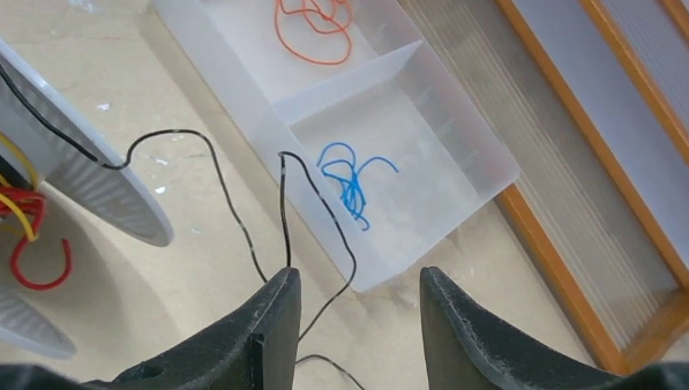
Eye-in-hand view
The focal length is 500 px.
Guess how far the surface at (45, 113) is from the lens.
17.2 cm
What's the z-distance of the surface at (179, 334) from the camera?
31.8 cm
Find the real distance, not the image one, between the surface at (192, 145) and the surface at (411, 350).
22.5 cm
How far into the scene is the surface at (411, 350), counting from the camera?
37.9 cm
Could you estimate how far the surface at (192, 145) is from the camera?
37.4 cm
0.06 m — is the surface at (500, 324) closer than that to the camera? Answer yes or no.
no
